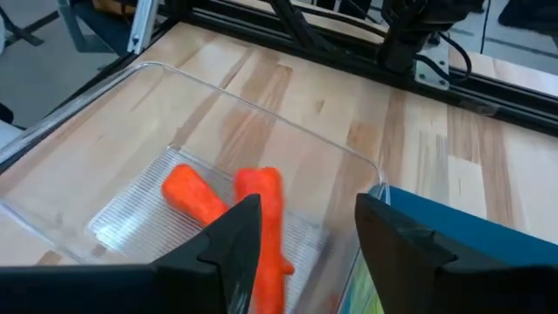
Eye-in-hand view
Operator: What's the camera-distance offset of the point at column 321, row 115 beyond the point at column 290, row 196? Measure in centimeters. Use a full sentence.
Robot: From the viewpoint, the point at column 321, row 115 is farther than the point at column 290, row 196 by approximately 8.2cm.
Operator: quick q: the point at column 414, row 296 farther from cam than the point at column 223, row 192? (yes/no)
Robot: no
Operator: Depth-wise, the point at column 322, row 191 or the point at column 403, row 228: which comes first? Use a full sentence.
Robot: Between the point at column 322, row 191 and the point at column 403, row 228, the one that comes first in depth is the point at column 403, row 228.
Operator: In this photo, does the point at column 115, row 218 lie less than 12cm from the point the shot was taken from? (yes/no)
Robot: no
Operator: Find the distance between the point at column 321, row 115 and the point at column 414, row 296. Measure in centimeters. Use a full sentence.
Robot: The Euclidean distance from the point at column 321, row 115 to the point at column 414, row 296 measures 33.4cm.
